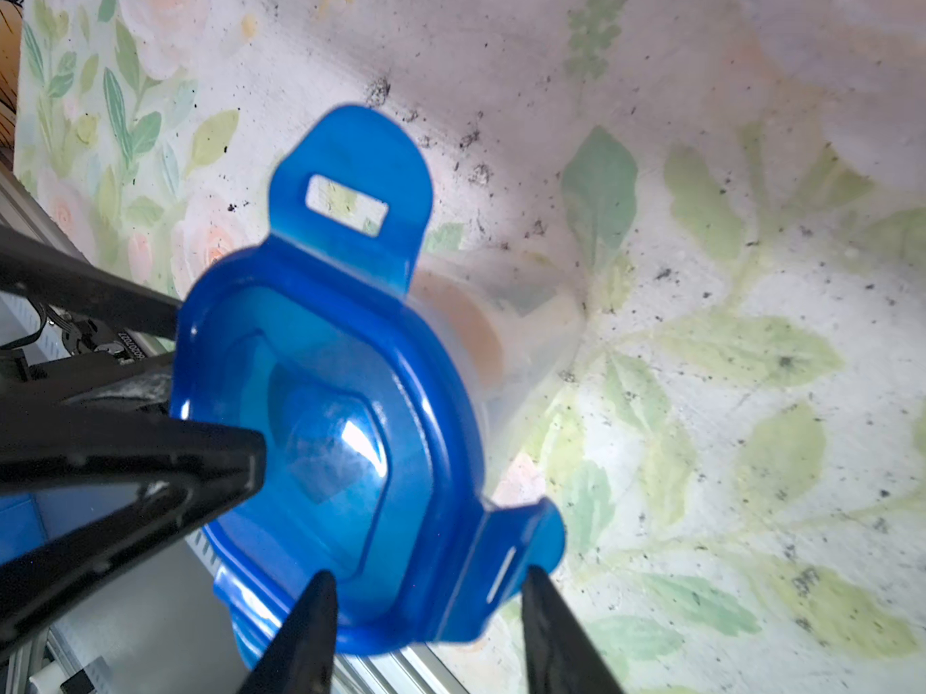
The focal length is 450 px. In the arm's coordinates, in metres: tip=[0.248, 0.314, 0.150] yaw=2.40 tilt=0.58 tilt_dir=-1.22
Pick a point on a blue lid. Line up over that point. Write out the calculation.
Blue lid: at (310, 358)
Where the gripper would land: (438, 573)
Error right in the image ≈ -0.031 m
Error up in the image ≈ 0.041 m
Image right, in the arm's axes = (cos(yaw), sin(yaw)) = (cos(2.40), sin(2.40)) = (-0.737, 0.675)
Image up, in the arm's axes = (-sin(yaw), cos(yaw)) = (-0.675, -0.737)
Move = error right * image right + error up * image up = -0.031 * (-0.737, 0.675) + 0.041 * (-0.675, -0.737) = (-0.005, -0.051) m
New position = tip + move = (0.248, 0.314) + (-0.005, -0.051) = (0.243, 0.263) m
Length of the move = sqrt((-0.005)^2 + (-0.051)^2) = 0.051 m
Lined up to begin with (within 0.02 m)? 0.051 >= 0.02, so no
